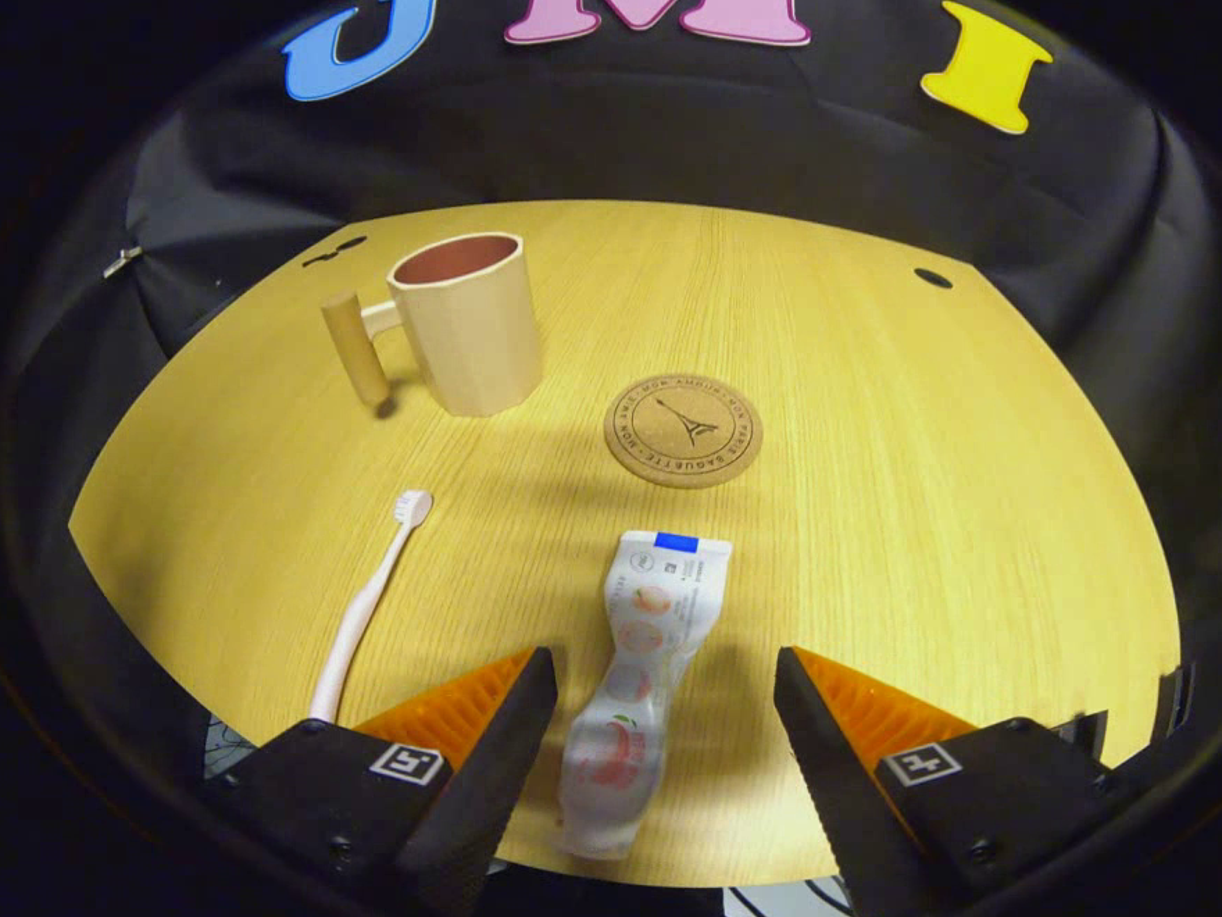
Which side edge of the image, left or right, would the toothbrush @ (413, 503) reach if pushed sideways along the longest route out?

right

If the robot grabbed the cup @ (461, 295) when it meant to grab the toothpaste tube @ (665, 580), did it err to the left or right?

left

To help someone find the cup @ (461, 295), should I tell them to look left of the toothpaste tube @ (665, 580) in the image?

yes

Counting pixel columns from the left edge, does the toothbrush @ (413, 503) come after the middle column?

no

